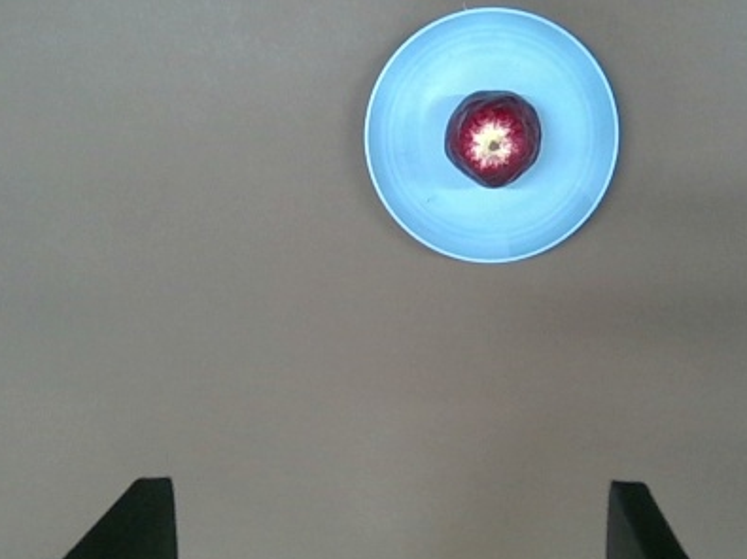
If I want the fingers aimed exactly at the apple at (492, 140), how do I shift them without going forward? Roughly is fine. 49 mm right and 107 mm up
Robot self-check: advance 900 mm in gripper direction; still short of the apple at (492, 140)? nope
